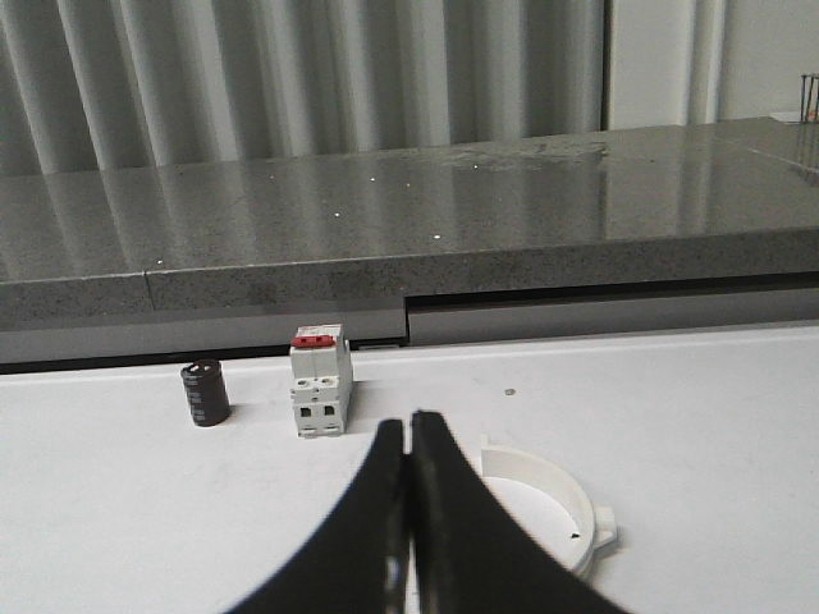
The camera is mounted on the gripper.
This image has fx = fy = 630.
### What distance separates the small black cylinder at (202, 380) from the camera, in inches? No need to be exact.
19 in.

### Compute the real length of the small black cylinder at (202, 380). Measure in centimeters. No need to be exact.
5 cm.

